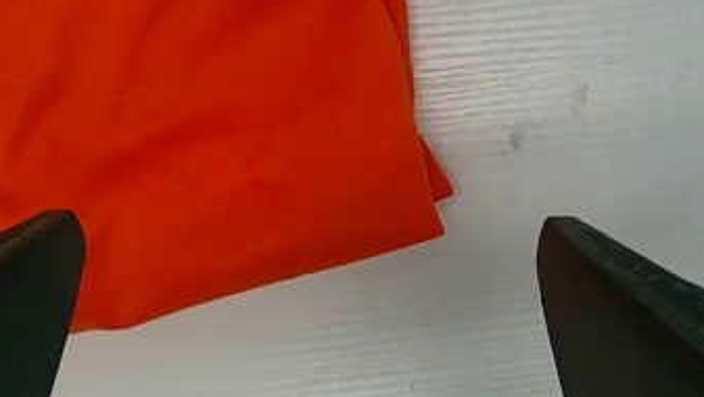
The approach depth from the fingertips to the cloth @ [122, 13] is about 140 millimetres.
To be in line with the cloth @ [122, 13], the fingertips should slide 73 millimetres left.
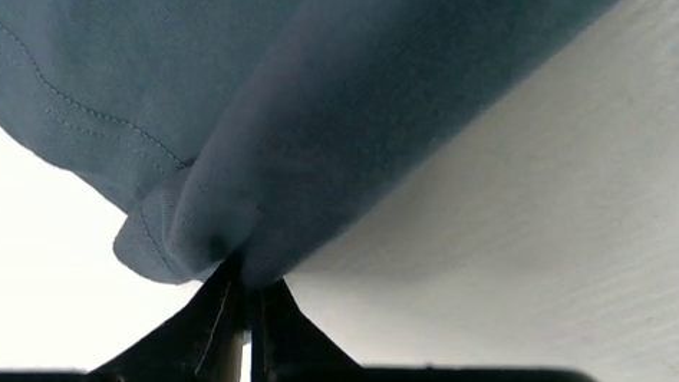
The approach depth from the fingertips to the cloth @ [240, 42] is about 20 millimetres.
To be in line with the cloth @ [240, 42], the fingertips should slide 1 millimetre left.
